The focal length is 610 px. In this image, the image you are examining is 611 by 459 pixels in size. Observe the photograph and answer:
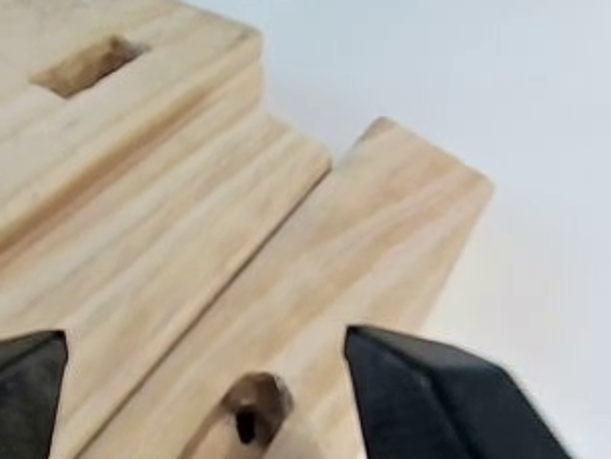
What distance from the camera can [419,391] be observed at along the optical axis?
0.247 ft

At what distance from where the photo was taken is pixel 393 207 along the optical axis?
0.507 feet

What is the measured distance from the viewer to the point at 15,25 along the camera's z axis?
0.170 m

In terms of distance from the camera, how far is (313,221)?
14.4 cm

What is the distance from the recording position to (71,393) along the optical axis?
0.094 meters

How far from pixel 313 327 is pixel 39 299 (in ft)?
0.175

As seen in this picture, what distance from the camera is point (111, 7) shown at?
0.189 m

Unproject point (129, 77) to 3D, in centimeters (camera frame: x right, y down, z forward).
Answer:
(-4.6, -4.0, 16.3)

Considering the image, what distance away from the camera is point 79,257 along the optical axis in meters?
0.116

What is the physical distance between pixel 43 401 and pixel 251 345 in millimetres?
44

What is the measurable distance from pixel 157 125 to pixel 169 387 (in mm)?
75

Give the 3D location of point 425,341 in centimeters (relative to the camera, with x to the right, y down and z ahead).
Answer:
(1.8, 1.7, 9.6)

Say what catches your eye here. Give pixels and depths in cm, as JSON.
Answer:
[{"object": "outer leg", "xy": [355, 275], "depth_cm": 13.5}, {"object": "inner leg", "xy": [135, 247], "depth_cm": 12.2}]

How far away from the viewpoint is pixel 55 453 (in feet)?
0.284
